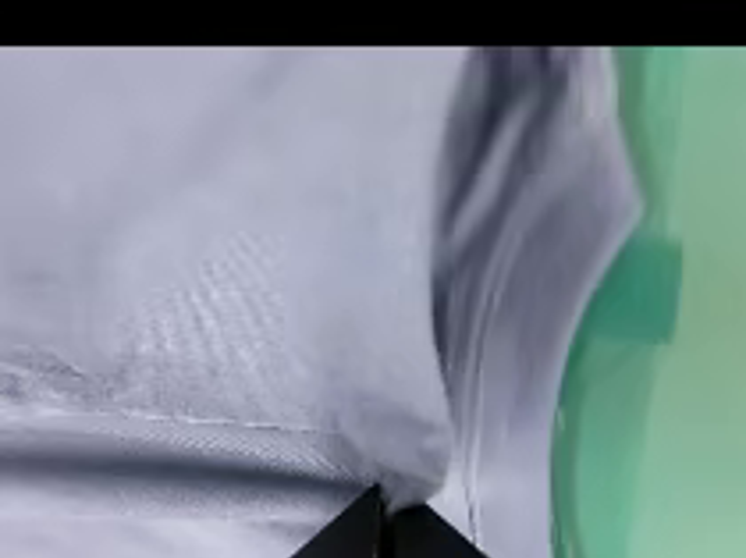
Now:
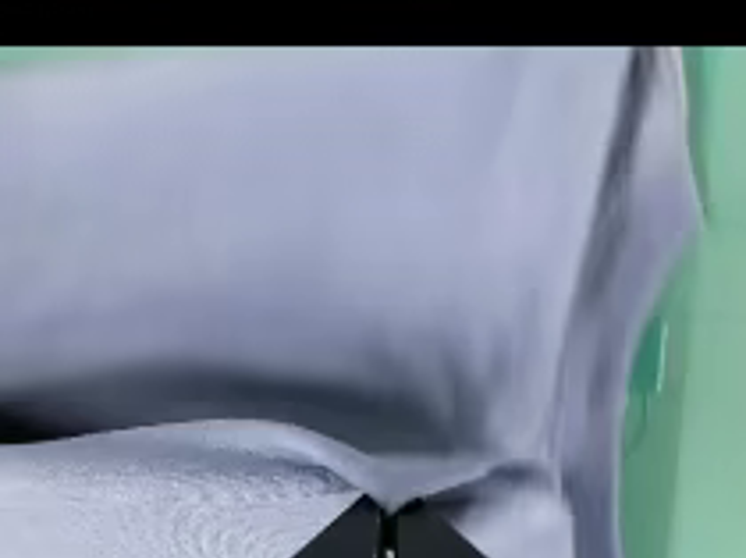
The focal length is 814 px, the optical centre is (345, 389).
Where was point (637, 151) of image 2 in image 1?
[543, 172]
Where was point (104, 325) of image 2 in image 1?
out of view
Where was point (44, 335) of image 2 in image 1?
out of view
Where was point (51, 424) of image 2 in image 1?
out of view
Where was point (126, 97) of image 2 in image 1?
out of view
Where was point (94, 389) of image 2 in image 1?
out of view
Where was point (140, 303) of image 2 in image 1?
out of view
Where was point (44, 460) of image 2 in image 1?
out of view
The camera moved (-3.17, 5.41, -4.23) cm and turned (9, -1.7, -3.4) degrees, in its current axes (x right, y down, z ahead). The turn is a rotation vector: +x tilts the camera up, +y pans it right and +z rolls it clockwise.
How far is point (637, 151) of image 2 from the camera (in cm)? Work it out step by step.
Same point in image 1: (543, 172)
Lens distortion: small
Without the rotation = (543, 172) rotated by (-9, 1.7, 3.4) degrees = (572, 316)
Disparity in y = 316 − 151 = 165 px
Pixels from centre = 316 − 389 = -73 px
Depth = (focal length × move down − pixels from centre × move ahead) / disparity = (814 × 5.41 − (-73) × (-4.23)) / 165 = (4403.74 − 308.79) / 165 = 4094.95 / 165 = 24.8 cm
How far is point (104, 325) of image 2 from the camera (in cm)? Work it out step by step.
Same point in image 1: out of view, so can't triangulate
Estimated depth ≈ 28.4 cm
